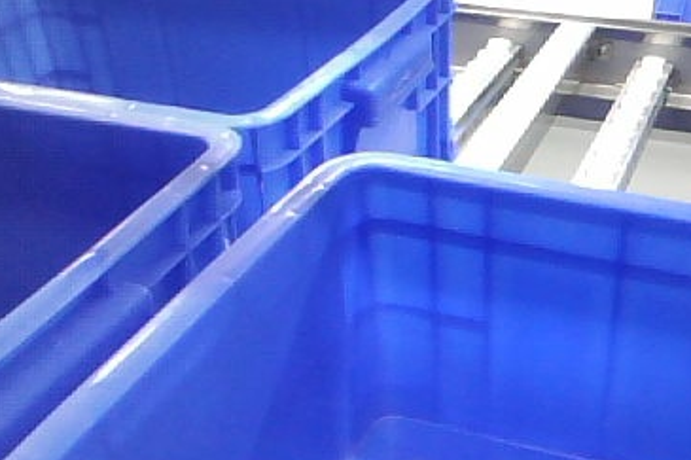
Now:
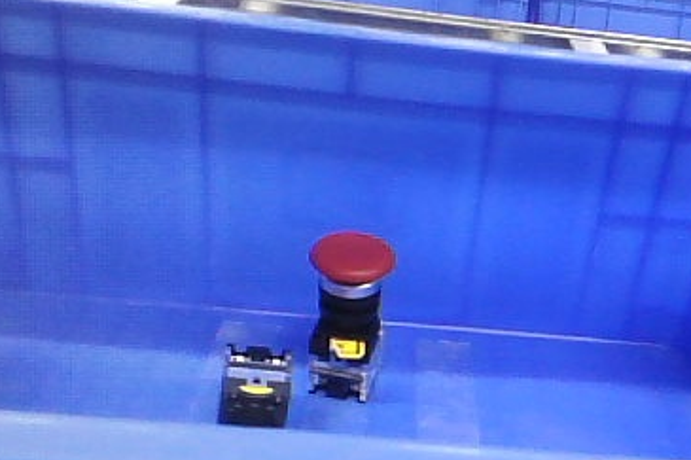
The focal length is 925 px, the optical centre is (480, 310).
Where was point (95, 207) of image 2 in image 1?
[504, 362]
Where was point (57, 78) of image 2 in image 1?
[482, 252]
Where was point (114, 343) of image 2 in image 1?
out of view
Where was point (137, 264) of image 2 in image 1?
[536, 414]
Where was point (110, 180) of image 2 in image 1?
[521, 342]
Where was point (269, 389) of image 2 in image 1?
out of view
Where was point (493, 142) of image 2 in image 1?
out of view
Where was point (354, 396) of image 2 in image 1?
out of view
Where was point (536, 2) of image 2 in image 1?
out of view
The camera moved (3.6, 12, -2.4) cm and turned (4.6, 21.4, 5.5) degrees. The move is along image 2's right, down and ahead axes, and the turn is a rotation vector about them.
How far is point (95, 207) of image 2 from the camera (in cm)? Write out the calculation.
Same point in image 1: (504, 362)
Lens distortion: small
With the camera's turn undone = (504, 362) rotated by (-4.6, -21.4, -5.5) degrees = (153, 458)
Shift in y = 458 - 207 = 251 px
Pixels from centre = 458 - 310 = 148 px
Depth = (focal length * move down - pixels from centre * move ahead) / shift = (925 * 12 - 148 * (-2.4)) / 251 = (11100 - (-355.2)) / 251 = 11455.2 / 251 = 45.6 cm
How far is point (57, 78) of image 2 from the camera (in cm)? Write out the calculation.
Same point in image 1: (482, 252)
Lens distortion: small
With the camera's turn undone = (482, 252) rotated by (-4.6, -21.4, -5.5) degrees = (118, 343)
Shift in y = 343 - 78 = 265 px
Pixels from centre = 343 - 310 = 33 px
Depth = (focal length * move down - pixels from centre * move ahead) / shift = (925 * 12 - 33 * (-2.4)) / 265 = (11100 - (-79.2)) / 265 = 11179.2 / 265 = 42.2 cm
